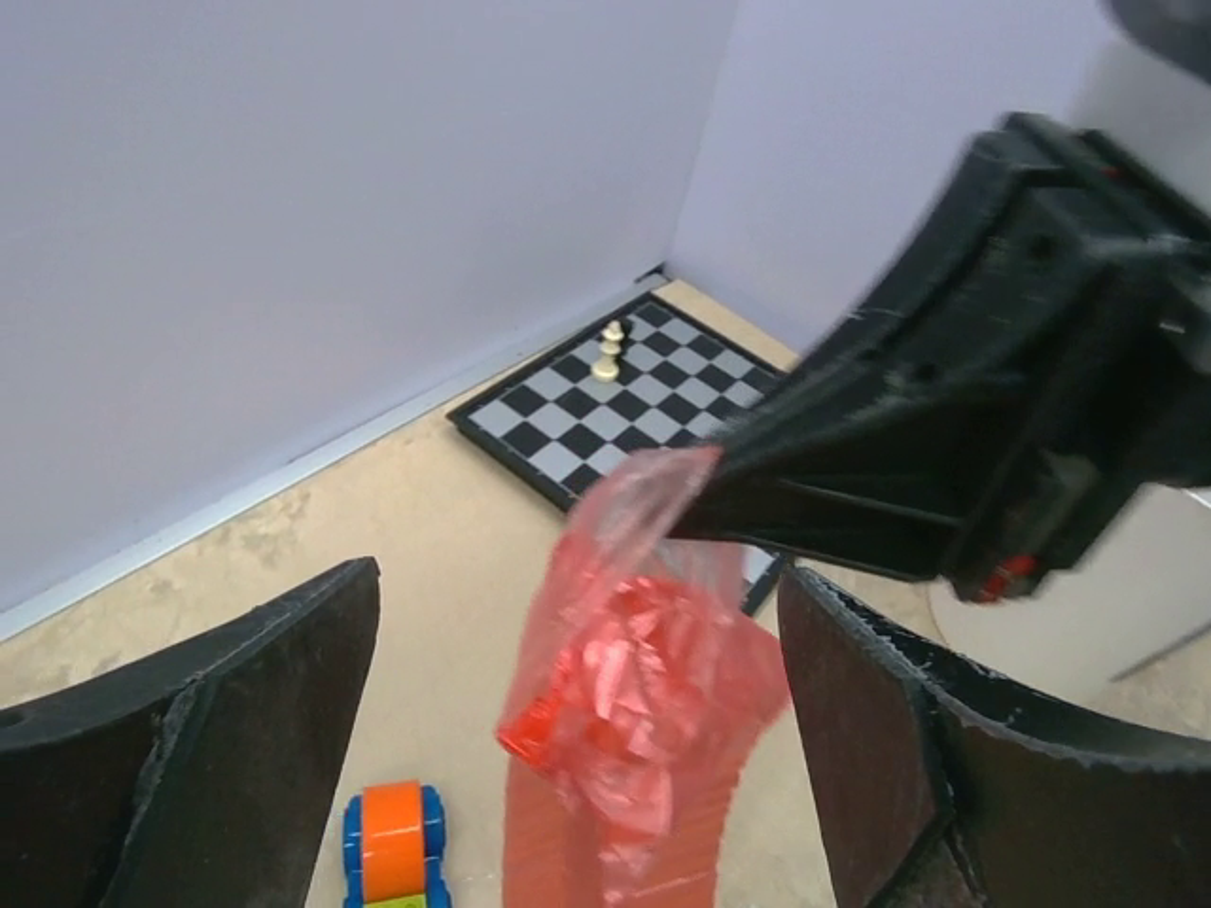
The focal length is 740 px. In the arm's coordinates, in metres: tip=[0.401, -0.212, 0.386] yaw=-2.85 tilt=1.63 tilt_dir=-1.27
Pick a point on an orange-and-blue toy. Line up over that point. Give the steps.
Orange-and-blue toy: at (392, 842)
Going straight down, the gripper lands at: (557, 668)
Error right in the image ≈ -0.059 m
Error up in the image ≈ 0.046 m, ignoring height (the point only appears below the landing spot because of the viewpoint)
Image right, in the arm's axes = (cos(yaw), sin(yaw)) = (cos(-2.85), sin(-2.85)) = (-0.958, -0.287)
Image up, in the arm's axes = (-sin(yaw), cos(yaw)) = (0.287, -0.958)
Move = error right × image right + error up × image up = -0.059 × (-0.958, -0.287) + 0.046 × (0.287, -0.958) = (0.070, -0.027) m
Target = tip + move = (0.401, -0.212) + (0.070, -0.027) = (0.471, -0.239) m
Distance to move = √(0.070² + (-0.027)²) = 0.075 m
Already lined up (within 0.02 m)? 0.075 ≥ 0.02, so no
